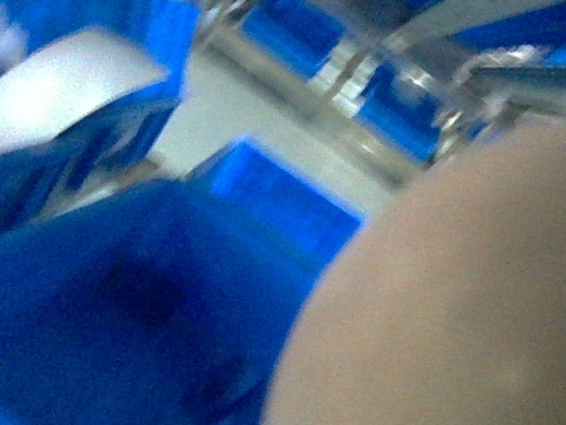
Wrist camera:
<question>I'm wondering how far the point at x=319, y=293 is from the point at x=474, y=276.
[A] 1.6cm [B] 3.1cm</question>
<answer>B</answer>
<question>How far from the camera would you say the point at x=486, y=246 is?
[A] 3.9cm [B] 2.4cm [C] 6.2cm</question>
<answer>C</answer>
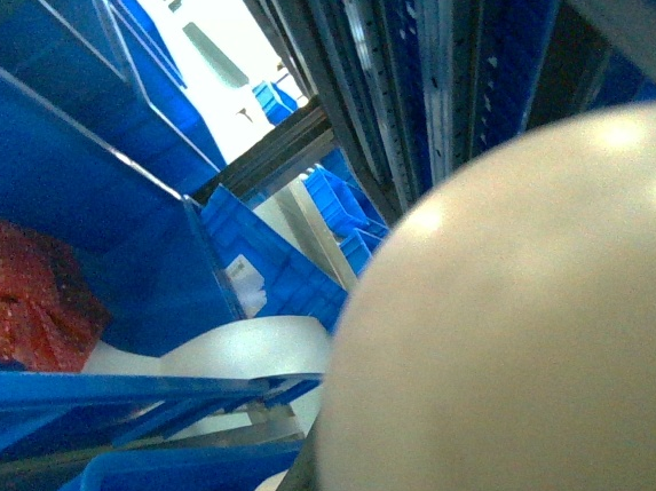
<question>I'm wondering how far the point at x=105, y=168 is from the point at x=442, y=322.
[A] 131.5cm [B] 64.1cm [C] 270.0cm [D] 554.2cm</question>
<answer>B</answer>
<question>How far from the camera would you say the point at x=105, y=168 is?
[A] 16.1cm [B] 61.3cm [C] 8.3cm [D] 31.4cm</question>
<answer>B</answer>
